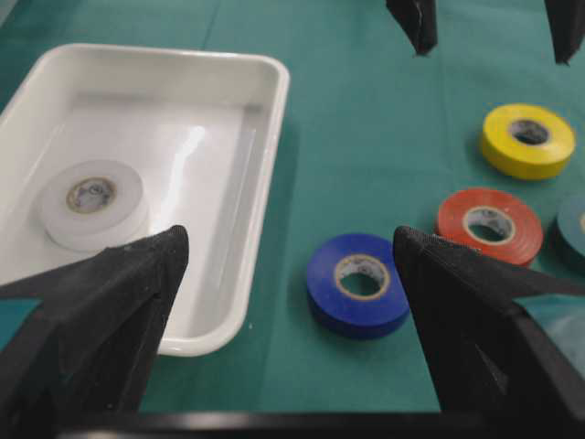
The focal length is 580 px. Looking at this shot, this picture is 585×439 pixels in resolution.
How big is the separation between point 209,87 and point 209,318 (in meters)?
0.235

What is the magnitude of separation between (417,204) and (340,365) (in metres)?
0.153

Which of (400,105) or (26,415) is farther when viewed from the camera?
(400,105)

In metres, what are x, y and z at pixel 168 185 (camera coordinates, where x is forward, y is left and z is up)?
(0.471, 0.093, 0.024)

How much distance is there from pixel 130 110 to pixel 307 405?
31.7 cm

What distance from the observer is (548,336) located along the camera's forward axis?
0.090 m

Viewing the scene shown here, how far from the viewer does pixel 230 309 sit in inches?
13.81

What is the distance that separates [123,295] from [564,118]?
1.682 feet

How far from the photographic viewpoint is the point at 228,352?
1.233ft

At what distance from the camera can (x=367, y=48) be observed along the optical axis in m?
0.598

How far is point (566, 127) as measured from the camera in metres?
0.491

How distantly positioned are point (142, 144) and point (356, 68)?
0.732 feet

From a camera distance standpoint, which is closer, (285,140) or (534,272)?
(534,272)

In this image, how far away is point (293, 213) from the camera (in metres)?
0.452

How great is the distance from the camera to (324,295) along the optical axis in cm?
38.2

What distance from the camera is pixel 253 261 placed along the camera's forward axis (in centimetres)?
37.3

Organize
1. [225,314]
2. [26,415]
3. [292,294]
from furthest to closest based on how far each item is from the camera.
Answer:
[292,294]
[225,314]
[26,415]

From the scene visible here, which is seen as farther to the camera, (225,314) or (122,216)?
(122,216)

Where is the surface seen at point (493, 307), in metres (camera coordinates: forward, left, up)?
(0.103, -0.037, -0.016)

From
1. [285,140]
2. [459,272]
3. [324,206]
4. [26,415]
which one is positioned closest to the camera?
[26,415]

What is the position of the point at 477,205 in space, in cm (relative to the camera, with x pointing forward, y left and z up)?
(43.4, -14.5, 0.7)

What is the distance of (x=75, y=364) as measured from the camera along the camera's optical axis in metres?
0.095

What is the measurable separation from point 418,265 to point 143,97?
44.8 cm
